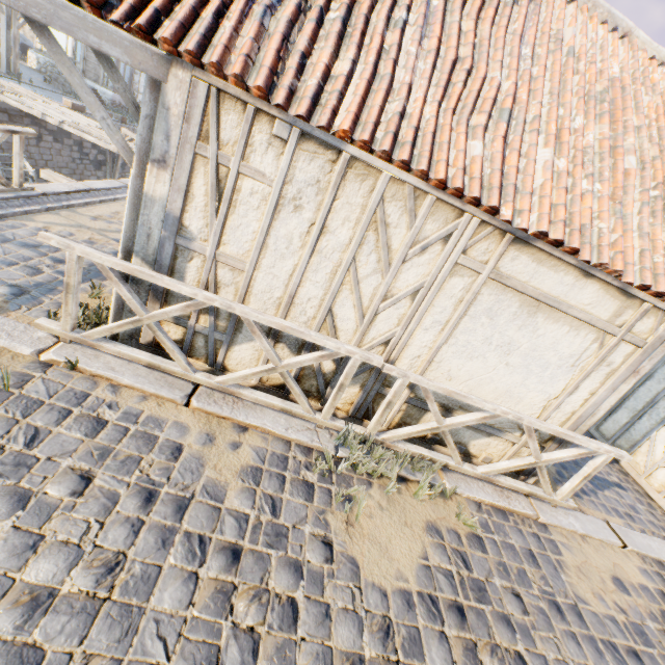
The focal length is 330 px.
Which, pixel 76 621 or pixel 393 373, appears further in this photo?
pixel 393 373

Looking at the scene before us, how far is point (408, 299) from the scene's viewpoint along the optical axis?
11.9 feet

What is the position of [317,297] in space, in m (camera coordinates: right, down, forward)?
(-0.16, -0.38, 3.61)

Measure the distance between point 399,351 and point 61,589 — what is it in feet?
10.9

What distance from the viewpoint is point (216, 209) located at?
10.5 ft

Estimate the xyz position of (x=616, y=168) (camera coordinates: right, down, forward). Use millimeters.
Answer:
(3232, -1861, 3781)

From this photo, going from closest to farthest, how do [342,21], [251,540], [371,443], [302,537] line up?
[251,540], [302,537], [342,21], [371,443]

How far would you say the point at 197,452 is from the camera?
312 cm

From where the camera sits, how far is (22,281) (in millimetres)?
4121

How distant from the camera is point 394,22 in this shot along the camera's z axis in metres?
3.42

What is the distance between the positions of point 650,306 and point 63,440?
581cm

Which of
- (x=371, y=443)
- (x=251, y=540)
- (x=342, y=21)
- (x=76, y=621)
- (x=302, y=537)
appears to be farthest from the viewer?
(x=371, y=443)

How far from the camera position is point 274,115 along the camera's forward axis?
2.83m

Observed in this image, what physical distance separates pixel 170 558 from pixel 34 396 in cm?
190

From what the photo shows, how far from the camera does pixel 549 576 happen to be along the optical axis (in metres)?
3.60

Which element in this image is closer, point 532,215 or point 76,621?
point 76,621

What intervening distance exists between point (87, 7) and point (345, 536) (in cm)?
473

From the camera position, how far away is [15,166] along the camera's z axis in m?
5.67

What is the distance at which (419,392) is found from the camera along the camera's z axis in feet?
13.6

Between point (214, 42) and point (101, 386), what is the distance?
10.6ft

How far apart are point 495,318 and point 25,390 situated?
4.64 m

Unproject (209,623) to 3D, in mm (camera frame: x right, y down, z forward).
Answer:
(-784, 1856, 2117)

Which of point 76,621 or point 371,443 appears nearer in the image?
point 76,621
